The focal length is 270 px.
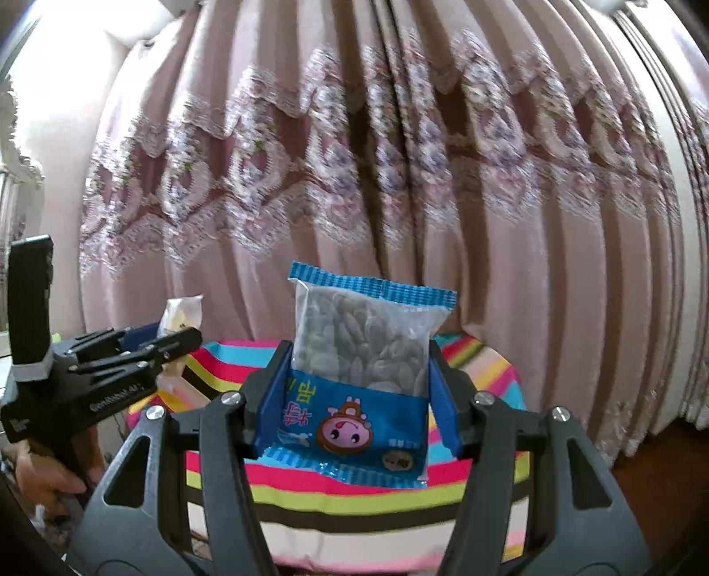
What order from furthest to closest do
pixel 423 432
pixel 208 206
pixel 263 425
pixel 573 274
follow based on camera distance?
pixel 208 206 → pixel 573 274 → pixel 423 432 → pixel 263 425

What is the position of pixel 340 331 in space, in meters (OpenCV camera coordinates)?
(-0.007, 0.022, 0.108)

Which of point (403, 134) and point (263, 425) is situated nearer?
point (263, 425)

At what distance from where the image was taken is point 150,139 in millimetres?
714

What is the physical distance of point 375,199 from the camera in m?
0.727

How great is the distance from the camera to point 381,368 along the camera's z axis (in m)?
0.102

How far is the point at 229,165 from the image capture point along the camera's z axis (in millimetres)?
788

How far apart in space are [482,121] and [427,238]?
0.360m

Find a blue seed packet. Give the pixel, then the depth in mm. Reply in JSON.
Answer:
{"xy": [364, 368], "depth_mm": 102}

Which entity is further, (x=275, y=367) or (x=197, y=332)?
(x=197, y=332)

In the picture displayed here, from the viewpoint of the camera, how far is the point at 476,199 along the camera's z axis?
65.7cm

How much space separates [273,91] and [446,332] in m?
0.930

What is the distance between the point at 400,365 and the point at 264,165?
30.24 inches

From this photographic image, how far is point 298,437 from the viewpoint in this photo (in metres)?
0.092

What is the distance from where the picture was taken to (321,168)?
2.348ft

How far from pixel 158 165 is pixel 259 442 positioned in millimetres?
1103

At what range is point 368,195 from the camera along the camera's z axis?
72.3 cm

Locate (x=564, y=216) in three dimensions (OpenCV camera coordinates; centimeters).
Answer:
(57.2, -16.6, 58.4)
